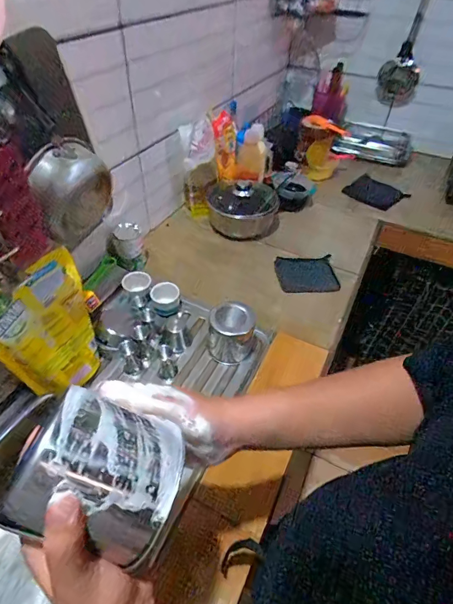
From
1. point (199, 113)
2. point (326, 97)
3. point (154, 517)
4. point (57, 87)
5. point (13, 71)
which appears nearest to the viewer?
point (154, 517)

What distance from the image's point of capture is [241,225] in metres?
1.028

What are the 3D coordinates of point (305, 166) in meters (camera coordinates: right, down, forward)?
(0.270, -0.465, 1.238)

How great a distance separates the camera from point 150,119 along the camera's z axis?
890 mm

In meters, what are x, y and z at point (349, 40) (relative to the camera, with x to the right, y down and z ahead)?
(0.513, -1.088, 1.499)

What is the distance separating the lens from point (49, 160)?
59.8 cm

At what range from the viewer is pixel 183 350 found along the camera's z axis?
2.579 ft

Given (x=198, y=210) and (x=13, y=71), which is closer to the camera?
(x=13, y=71)

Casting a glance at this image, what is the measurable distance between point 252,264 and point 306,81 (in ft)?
2.786

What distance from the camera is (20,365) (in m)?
0.633

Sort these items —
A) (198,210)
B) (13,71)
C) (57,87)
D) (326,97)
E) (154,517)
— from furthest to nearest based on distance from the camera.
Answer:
1. (326,97)
2. (198,210)
3. (57,87)
4. (13,71)
5. (154,517)

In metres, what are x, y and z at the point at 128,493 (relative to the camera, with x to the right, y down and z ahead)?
(-0.063, 0.124, 0.233)

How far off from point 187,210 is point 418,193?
80.8cm

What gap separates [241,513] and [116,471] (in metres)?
0.397

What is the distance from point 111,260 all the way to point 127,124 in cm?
34.3

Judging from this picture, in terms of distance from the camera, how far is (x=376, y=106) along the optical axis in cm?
137.5

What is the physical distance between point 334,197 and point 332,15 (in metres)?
0.705

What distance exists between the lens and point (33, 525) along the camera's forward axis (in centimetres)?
22.4

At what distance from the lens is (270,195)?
3.664ft

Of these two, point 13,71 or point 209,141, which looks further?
point 209,141

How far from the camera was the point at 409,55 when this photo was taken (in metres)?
1.201

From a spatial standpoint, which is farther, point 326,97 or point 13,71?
point 326,97

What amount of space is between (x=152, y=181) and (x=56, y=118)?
1.623ft
